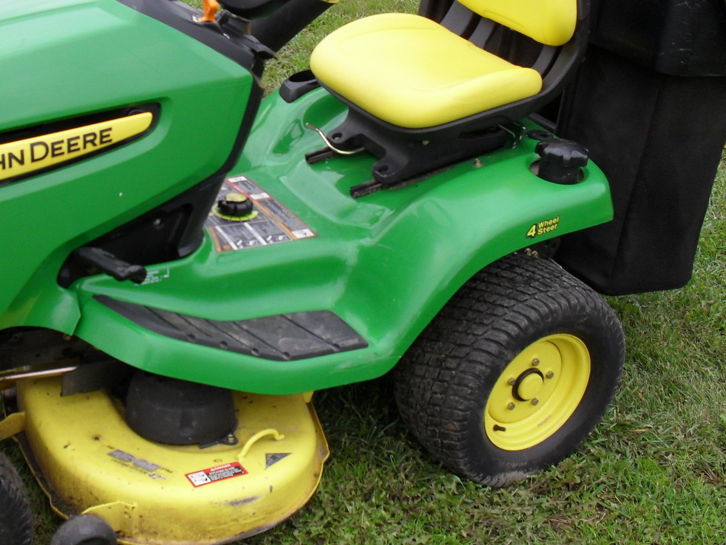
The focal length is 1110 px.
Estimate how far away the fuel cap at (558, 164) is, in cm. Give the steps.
Opposite edges: (538, 161), (587, 161)
Physical size ≈ 10.3 cm
Size in pixels = 587 - 538 = 49 px
Depth = focal length × physical size / size in pixels = 1110 × 10.3 / 49 = 233.3 cm
